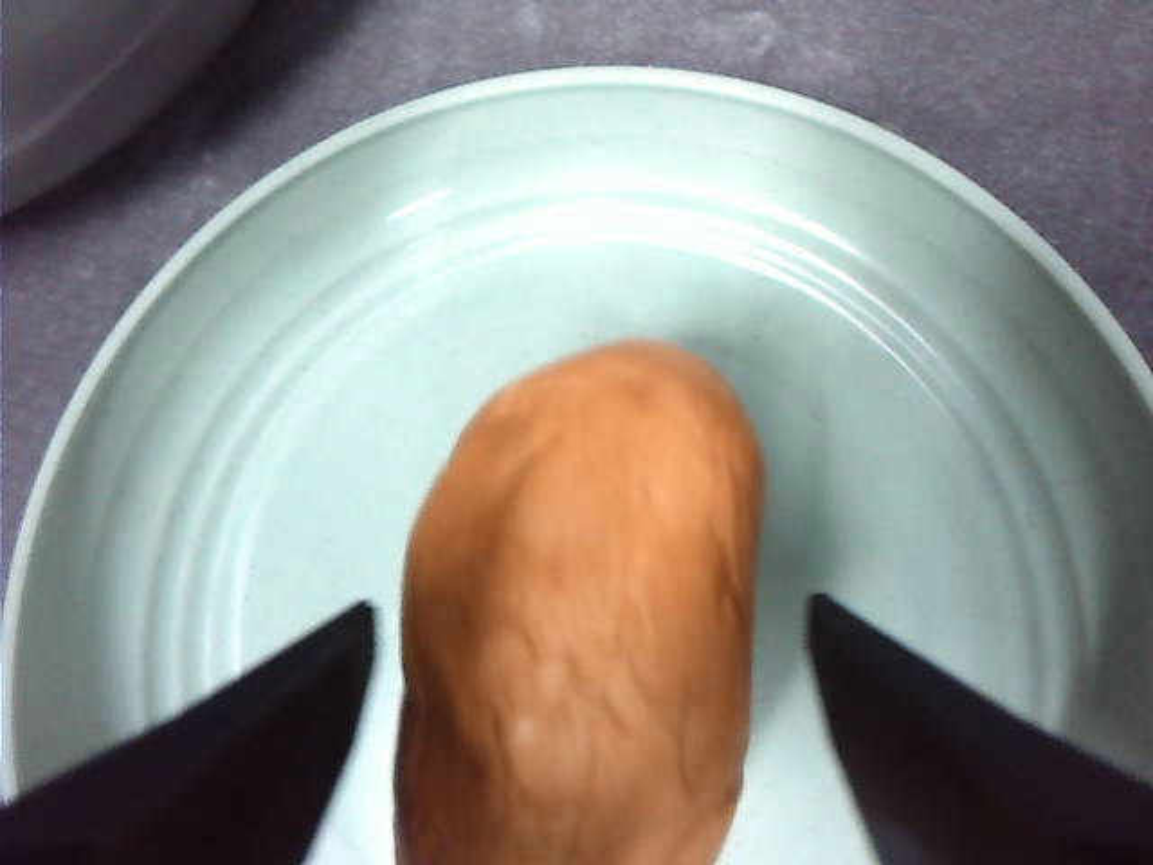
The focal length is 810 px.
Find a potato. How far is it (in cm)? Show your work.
Location: (582, 563)
Edges: (403, 595), (752, 616)
Size in the image = √((752 − 403)² + (616 − 595)²) = 350 px
True size ≈ 4.6 cm
Distance from the camera = focal length × true size ÷ size in the image = 810 × 4.6 ÷ 350 = 10.6 cm
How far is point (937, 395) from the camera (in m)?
0.15
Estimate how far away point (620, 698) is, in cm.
10.1
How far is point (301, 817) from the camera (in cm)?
10.0
